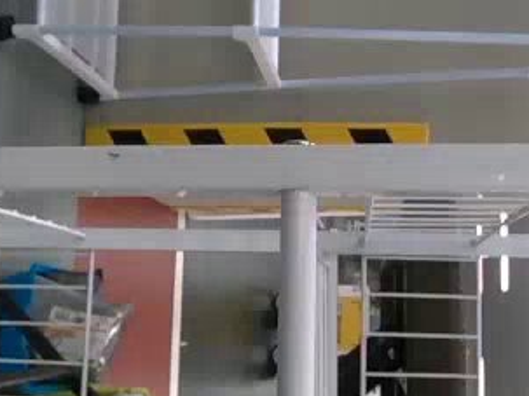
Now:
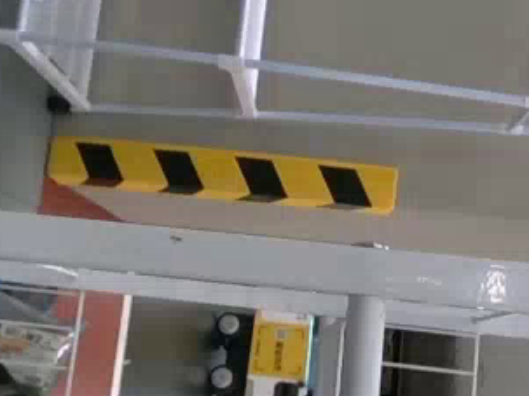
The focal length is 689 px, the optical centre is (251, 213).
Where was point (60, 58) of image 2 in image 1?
[82, 48]
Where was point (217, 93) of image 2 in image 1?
[240, 67]
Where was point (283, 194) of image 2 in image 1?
hidden
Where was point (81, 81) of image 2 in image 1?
[106, 69]
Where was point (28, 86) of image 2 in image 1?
[57, 81]
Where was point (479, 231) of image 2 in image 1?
hidden
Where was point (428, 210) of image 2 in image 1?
hidden
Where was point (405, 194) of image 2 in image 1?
hidden
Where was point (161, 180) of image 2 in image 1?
hidden
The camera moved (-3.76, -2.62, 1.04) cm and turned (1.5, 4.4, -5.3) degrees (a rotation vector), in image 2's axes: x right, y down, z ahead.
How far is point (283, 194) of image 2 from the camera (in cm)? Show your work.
Match in image 1: hidden, so can't triangulate
Depth by eye ≈ 153.1 cm
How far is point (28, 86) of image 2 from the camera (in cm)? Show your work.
Match in image 1: (57, 81)
Lens distortion: small
With the camera's turn undone = (57, 81) rotated by (-1.5, -4.4, 5.3) degrees = (12, 76)
Parallax in x = 12 - 28 = -16 px
Pixels from centre = 12 - 251 = -239 px
Depth = (focal length · move right - pixels from centre · move ahead) / parallax = (689 · (-3.76) - (-239) · 1.04) / (-16) = (-2590.64 - (-248.56)) / (-16) = -2342.08 / (-16) = 146.4 cm
